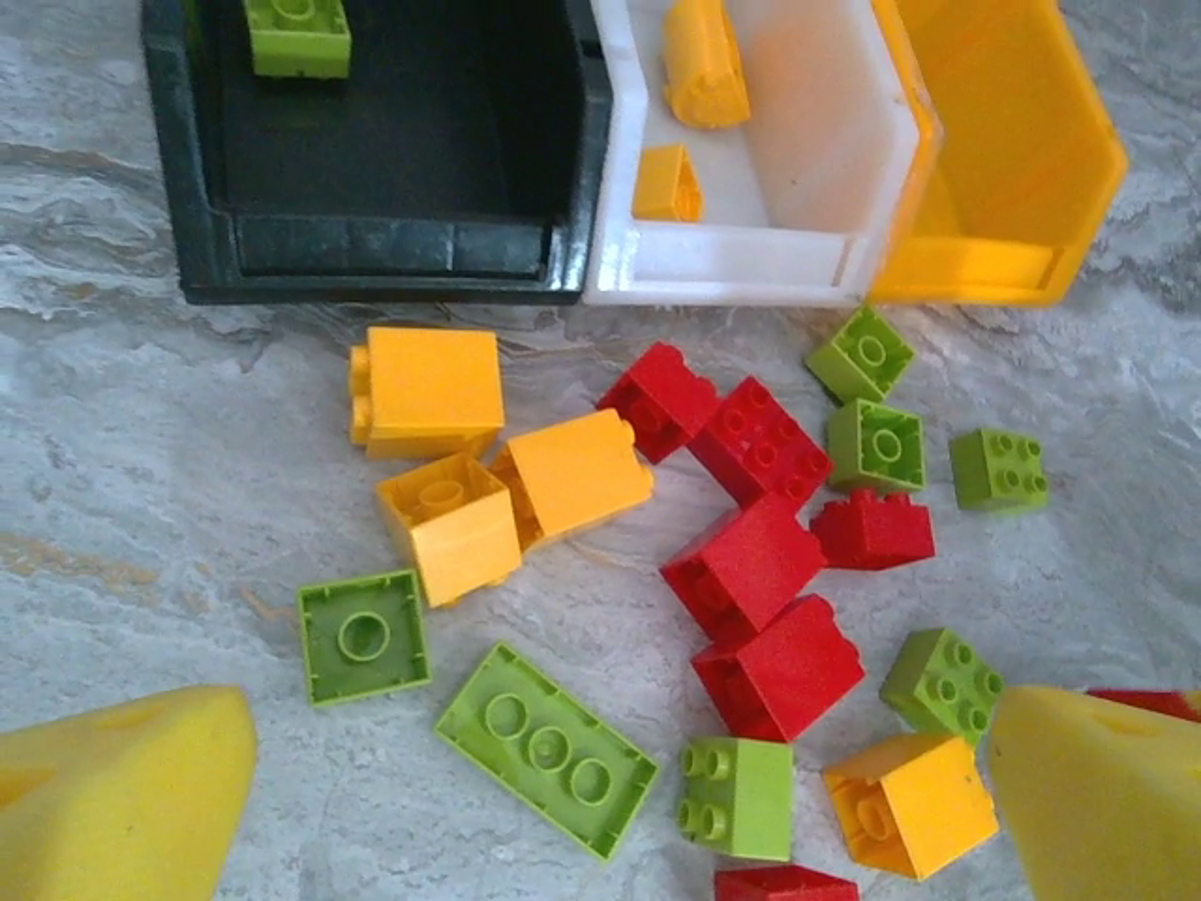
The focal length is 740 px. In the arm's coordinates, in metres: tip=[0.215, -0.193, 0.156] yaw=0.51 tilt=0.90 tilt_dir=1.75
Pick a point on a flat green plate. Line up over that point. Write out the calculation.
Flat green plate: at (547, 749)
Where the gripper would land: (442, 741)
Error right in the image ≈ 0.031 m
Error up in the image ≈ -0.002 m
Image right, in the arm's axes = (cos(yaw), sin(yaw)) = (cos(0.51), sin(0.51)) = (0.873, 0.488)
Image up, in the arm's axes = (-sin(yaw), cos(yaw)) = (-0.488, 0.873)
Move = error right × image right + error up × image up = 0.031 × (0.873, 0.488) + (-0.002) × (-0.488, 0.873) = (0.028, 0.013) m
Goal = tip + move = (0.215, -0.193) + (0.028, 0.013) = (0.243, -0.180) m
Length of the move = √(0.028² + 0.013²) = 0.031 m
Lined up before moving (within 0.02 m)? 0.031 ≥ 0.02, so no
